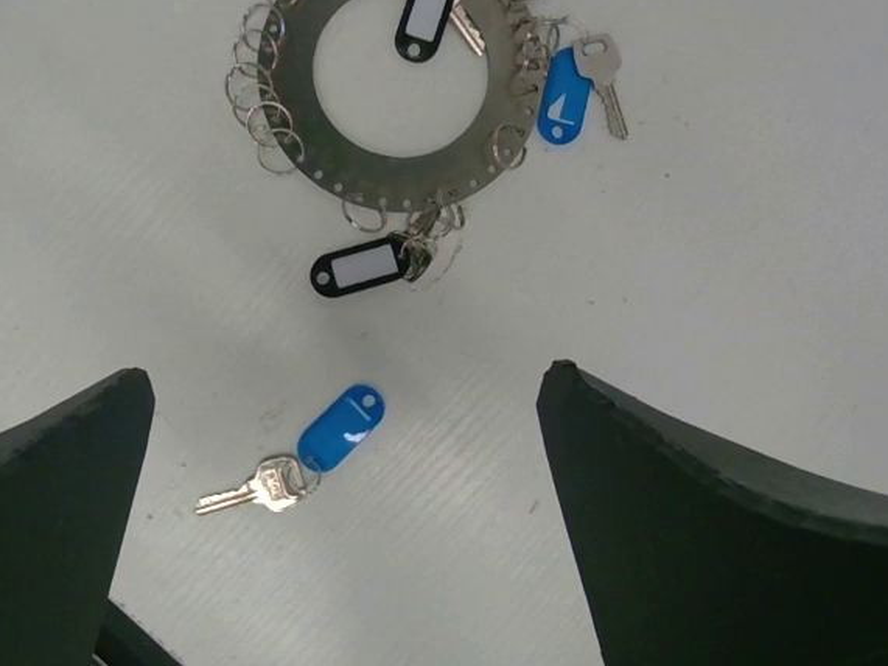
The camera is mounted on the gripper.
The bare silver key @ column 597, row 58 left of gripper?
no

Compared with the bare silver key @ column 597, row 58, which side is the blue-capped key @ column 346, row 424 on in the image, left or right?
left

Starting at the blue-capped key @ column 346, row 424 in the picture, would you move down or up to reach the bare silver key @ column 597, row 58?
up

